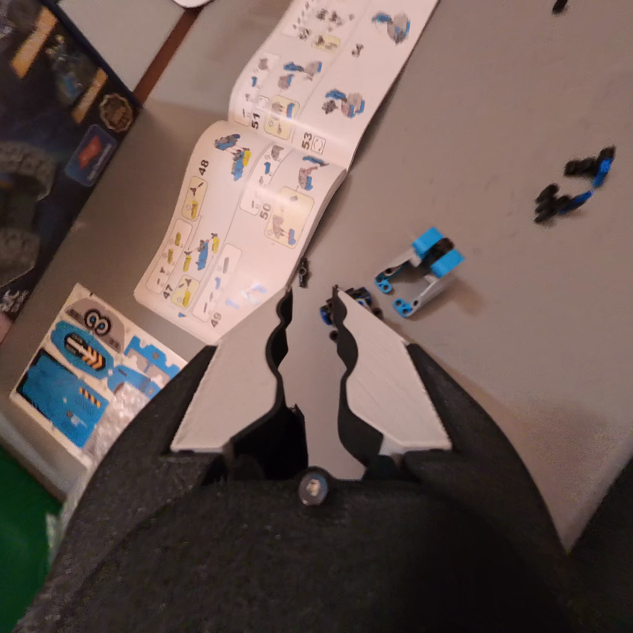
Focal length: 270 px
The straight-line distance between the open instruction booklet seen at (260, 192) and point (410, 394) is 20.4cm.
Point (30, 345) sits 26.4cm from the camera.
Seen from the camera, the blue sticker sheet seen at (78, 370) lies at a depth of 25.3cm.
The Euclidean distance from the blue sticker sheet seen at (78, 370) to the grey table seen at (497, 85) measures 44.2cm.
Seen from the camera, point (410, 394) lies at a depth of 7.6cm.
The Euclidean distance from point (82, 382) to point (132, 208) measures 17.3cm.
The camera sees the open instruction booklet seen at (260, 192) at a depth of 21.9cm.
